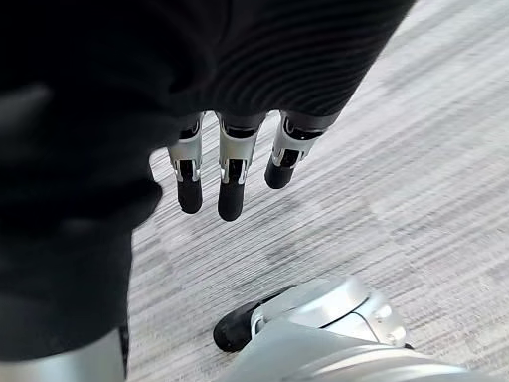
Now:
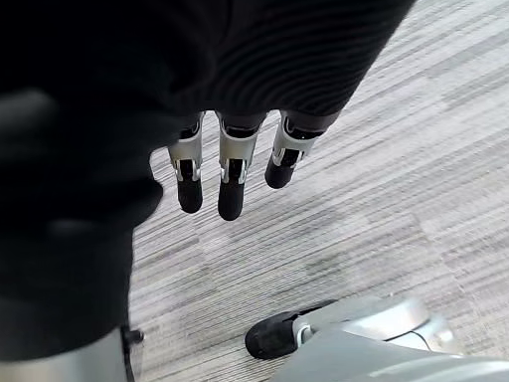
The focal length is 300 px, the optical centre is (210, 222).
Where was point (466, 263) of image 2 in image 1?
[414, 239]
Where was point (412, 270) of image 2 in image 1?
[365, 250]
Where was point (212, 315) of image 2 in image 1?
[179, 314]
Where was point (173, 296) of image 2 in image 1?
[139, 299]
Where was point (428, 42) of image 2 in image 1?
hidden
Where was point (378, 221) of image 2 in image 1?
[330, 206]
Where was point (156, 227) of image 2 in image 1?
hidden
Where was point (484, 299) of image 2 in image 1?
[433, 272]
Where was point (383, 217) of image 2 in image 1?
[335, 202]
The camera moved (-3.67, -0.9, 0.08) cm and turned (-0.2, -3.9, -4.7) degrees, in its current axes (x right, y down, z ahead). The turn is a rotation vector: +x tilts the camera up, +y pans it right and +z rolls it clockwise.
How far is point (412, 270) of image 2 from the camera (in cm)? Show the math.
Same point in image 1: (365, 250)
Lens distortion: small
Corrected for the turn = (365, 250) rotated by (0.2, 3.9, 4.7) degrees = (389, 264)
Disparity in x = 389 - 412 = -23 px
Pixels from centre = 389 - 210 = 179 px
Depth = (focal length · move right - pixels from centre · move ahead) / disparity = (300 · (-3.67) - 179 · 0.08) / (-23) = (-1101 - 14.32) / (-23) = -1115.32 / (-23) = 48.5 cm
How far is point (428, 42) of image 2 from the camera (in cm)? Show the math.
Same point in image 1: hidden, so can't triangulate
Depth ≈ 55.1 cm
